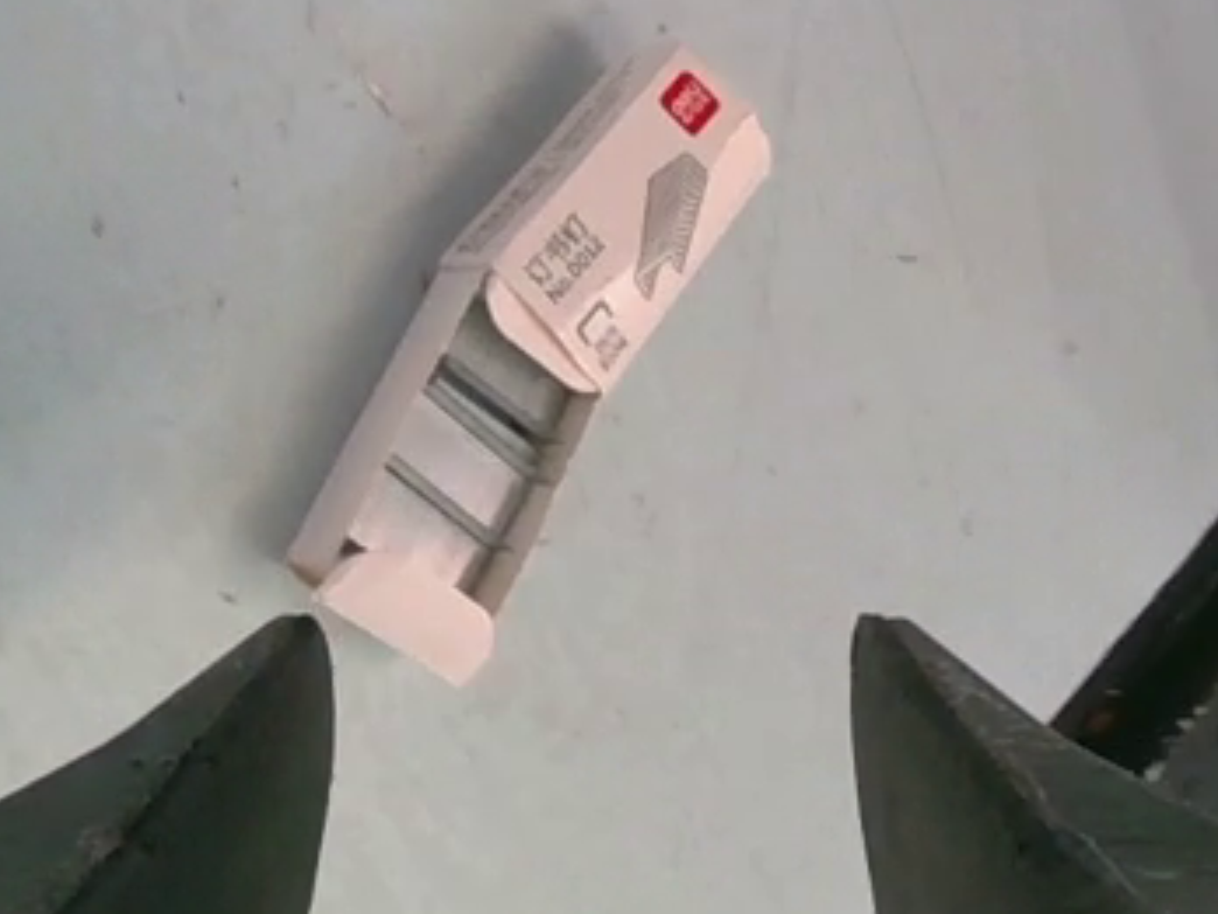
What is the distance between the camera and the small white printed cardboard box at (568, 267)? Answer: 22.8 cm
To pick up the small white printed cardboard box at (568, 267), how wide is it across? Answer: 3.1 cm
